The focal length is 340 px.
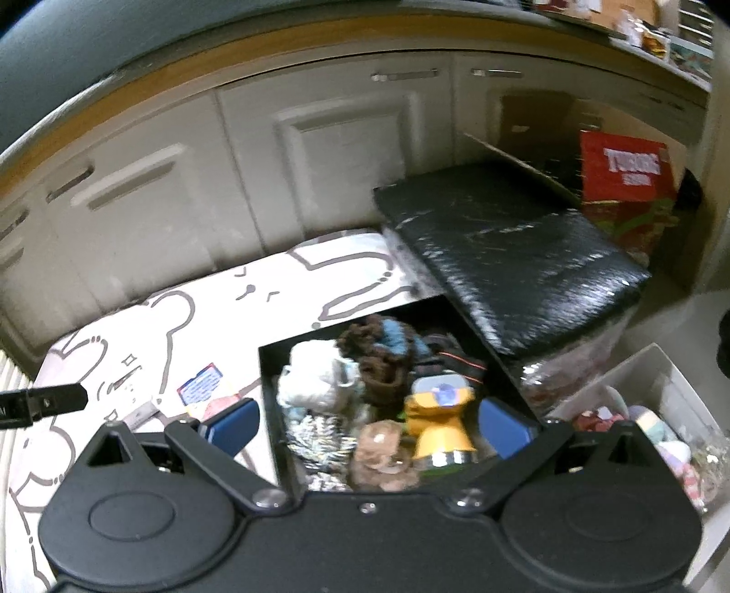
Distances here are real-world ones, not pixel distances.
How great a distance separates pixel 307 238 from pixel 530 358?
1.342 feet

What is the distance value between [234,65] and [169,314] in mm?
375

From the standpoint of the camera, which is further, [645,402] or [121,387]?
[645,402]

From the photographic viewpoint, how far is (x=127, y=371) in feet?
1.286

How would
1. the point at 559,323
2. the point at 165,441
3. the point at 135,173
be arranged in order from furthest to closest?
the point at 135,173 → the point at 559,323 → the point at 165,441

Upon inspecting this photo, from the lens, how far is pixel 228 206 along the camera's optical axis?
0.472 metres

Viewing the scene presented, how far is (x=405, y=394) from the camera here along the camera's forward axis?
0.267 m

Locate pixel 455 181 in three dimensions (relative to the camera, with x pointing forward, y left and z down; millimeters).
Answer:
(479, -126, -207)

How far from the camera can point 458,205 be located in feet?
1.418

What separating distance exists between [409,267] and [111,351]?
1.579 ft

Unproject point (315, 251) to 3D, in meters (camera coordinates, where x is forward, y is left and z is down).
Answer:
(0.527, 0.090, -0.103)

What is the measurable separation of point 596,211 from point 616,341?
192 millimetres

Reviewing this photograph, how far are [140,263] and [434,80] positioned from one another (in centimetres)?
55.9

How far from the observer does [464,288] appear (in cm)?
33.6

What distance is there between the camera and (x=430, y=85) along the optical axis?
0.428 m

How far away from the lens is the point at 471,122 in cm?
48.8

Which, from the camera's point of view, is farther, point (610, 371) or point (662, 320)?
point (662, 320)

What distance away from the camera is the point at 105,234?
0.413 m

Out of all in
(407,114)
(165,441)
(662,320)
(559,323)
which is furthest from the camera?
(662,320)

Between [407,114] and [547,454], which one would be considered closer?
[547,454]

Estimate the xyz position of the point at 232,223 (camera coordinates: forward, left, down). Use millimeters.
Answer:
(493, 221, -147)

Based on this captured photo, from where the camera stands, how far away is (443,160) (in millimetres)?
527

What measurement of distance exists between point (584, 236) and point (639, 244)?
264 millimetres
